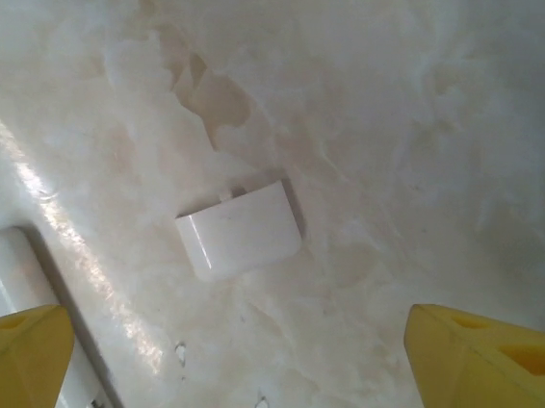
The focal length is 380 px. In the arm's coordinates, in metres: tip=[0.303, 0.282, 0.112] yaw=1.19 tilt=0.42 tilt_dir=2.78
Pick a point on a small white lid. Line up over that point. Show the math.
Small white lid: pixel (239, 229)
Where the gripper would land: (239, 247)
Error right in the image ≈ -0.001 m
Error up in the image ≈ 0.009 m
Image right, in the arm's axes = (cos(yaw), sin(yaw)) = (cos(1.19), sin(1.19)) = (0.372, 0.928)
Image up, in the arm's axes = (-sin(yaw), cos(yaw)) = (-0.928, 0.372)
Move = error right × image right + error up × image up = -0.001 × (0.372, 0.928) + 0.009 × (-0.928, 0.372) = (-0.009, 0.002) m
Goal = tip + move = (0.303, 0.282) + (-0.009, 0.002) = (0.294, 0.284) m
Distance to move = √((-0.009)² + 0.002²) = 0.009 m
Lined up before moving (within 0.02 m)? 0.009 < 0.02, so yes
